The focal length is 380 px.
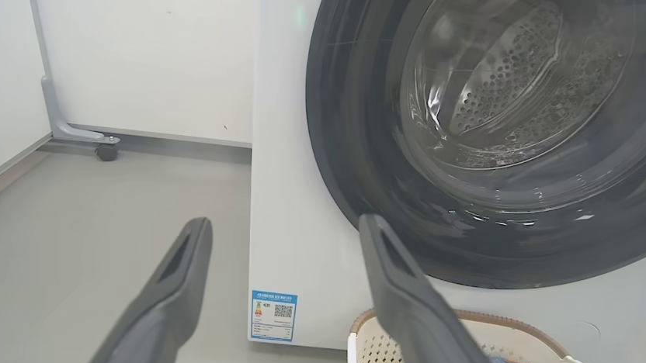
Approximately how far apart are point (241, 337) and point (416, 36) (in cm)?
50.3

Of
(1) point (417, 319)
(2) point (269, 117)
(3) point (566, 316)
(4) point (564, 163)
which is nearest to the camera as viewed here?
(1) point (417, 319)

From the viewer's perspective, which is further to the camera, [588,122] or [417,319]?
[588,122]

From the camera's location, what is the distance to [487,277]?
455 millimetres

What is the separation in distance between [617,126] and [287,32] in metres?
0.359

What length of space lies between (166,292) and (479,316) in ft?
1.722

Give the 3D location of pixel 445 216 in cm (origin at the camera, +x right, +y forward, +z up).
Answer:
(12.7, 42.1, -3.6)

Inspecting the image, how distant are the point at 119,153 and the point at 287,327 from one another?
0.747 metres

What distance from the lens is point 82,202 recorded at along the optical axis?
819 mm

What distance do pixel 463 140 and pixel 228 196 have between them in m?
0.607

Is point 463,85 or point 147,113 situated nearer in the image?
point 463,85

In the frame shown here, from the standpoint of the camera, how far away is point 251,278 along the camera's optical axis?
49.9cm

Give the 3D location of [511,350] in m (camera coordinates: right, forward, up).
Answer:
(0.243, 0.536, -0.220)

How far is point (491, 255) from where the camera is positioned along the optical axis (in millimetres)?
441

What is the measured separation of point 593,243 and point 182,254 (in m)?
0.463

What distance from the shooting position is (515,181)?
46.2 cm

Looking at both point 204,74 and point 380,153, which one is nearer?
point 380,153

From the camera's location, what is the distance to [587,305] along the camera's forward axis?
1.775 feet

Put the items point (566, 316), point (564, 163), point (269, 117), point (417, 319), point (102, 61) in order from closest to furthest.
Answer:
point (417, 319) < point (269, 117) < point (564, 163) < point (566, 316) < point (102, 61)

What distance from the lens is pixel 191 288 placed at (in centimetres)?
9.3

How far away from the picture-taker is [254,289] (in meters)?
0.511

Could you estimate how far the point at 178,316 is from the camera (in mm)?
86

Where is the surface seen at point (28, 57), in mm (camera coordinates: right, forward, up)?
(-676, 778, 285)
